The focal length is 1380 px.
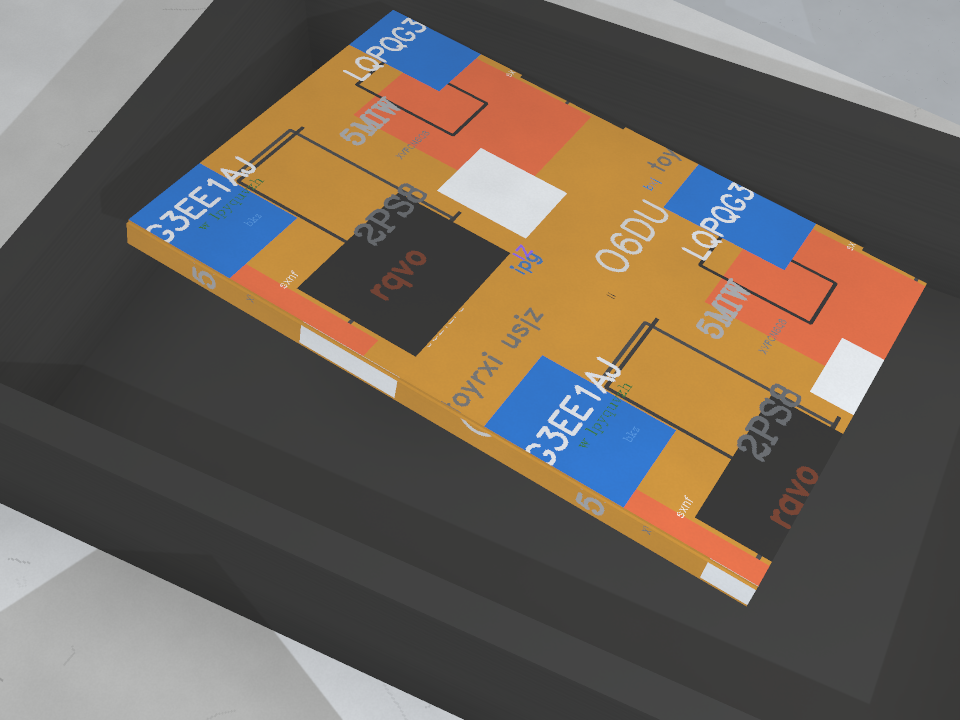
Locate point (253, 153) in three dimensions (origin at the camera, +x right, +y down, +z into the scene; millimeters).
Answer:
(-81, -74, 491)

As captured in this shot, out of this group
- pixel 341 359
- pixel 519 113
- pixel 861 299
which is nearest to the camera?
pixel 341 359

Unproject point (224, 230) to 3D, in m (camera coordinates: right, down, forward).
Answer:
(-0.086, -0.044, 0.464)

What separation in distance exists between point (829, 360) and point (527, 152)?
13.6 centimetres

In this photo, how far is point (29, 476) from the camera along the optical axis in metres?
0.472

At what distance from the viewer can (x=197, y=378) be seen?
1.771ft

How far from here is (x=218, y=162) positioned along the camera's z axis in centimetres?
48.5

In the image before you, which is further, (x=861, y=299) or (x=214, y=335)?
(x=214, y=335)

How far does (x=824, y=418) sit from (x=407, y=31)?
0.230 meters

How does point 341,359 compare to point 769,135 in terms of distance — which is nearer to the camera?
point 341,359

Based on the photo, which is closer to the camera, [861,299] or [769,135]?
[861,299]

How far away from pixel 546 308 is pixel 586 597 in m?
0.106

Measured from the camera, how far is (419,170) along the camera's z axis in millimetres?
499

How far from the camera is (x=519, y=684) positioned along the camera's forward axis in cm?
41.9

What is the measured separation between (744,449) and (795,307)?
0.232 feet

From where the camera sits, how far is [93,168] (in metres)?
0.505

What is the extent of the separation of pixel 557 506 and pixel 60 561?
7.16 inches

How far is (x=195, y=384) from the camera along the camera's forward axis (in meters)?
0.538

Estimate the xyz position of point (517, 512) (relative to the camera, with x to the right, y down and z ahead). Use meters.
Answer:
(0.014, 0.056, 0.509)

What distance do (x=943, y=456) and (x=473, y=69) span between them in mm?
235

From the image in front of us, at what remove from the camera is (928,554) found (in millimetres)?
502

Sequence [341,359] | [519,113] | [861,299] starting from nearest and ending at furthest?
[341,359] < [861,299] < [519,113]

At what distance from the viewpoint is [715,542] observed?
0.412 metres
